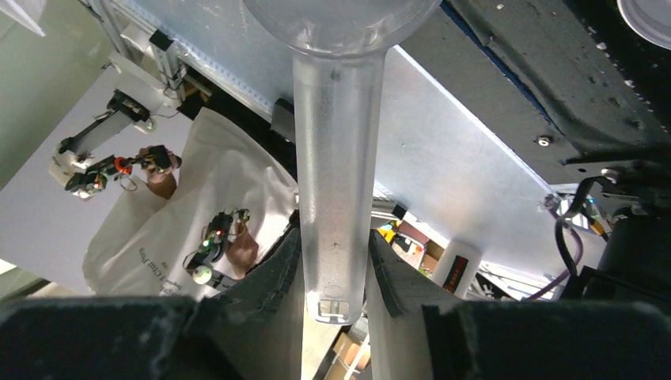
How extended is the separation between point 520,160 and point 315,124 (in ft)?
1.012

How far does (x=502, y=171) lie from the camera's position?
376 millimetres

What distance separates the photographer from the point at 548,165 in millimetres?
315

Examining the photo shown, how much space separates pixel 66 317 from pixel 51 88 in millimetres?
1943

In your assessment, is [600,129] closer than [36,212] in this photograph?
Yes

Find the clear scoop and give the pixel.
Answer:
[337, 158]

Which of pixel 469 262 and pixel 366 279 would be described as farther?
pixel 469 262

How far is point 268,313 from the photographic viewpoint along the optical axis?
62 mm

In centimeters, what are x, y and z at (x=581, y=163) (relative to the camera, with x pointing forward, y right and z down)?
(28.8, 20.8, -2.3)

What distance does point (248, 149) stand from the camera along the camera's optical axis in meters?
0.935

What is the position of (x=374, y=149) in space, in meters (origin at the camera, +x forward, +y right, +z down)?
(0.100, 0.011, -0.012)

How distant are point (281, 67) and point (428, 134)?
204 millimetres

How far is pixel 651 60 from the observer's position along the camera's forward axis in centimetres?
19.3

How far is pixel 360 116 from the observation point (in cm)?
9.1

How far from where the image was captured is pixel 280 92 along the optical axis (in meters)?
0.515

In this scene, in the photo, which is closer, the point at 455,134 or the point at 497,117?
the point at 497,117

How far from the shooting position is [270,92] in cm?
53.7

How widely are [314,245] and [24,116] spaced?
1.856m
